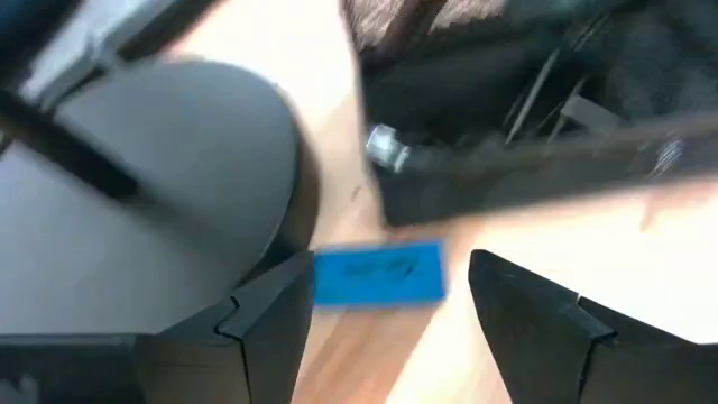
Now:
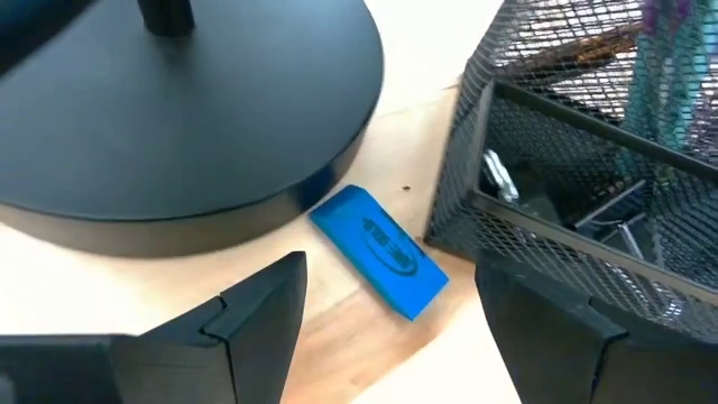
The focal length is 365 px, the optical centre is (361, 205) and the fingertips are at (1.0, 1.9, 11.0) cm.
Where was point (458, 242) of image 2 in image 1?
[416, 213]
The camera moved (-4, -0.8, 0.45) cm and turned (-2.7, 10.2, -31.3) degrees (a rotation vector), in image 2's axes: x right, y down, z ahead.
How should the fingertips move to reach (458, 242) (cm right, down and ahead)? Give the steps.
Same point in image 1: (416, 213)
Lens distortion: small
Without the rotation = (416, 213) rotated by (2.7, -10.2, 31.3) degrees = (346, 206)
Shift in x = 346 - 458 = -112 px
Pixels from centre = 346 - 361 = -15 px
Depth = (focal length * move right - pixels from centre * move ahead) / shift = (365 * (-4) - (-15) * 0.45) / (-112) = (-1460 - (-6.75)) / (-112) = -1453.25 / (-112) = 13.0 cm
Right of the camera = (x - centre x) * depth / focal length = (458 - 361) * 13.0 / 365 = 3.5 cm
Down from the camera = (y - centre y) * depth / focal length = (242 - 205) * 13.0 / 365 = 1.3 cm
From the fingertips = (right, down, depth) - fingertips = (3.5, 1.3, 13.0) - (1.0, 1.9, 11.0) = (2.5, -0.6, 2.0) cm
Would closing now pinch that exact spot? no
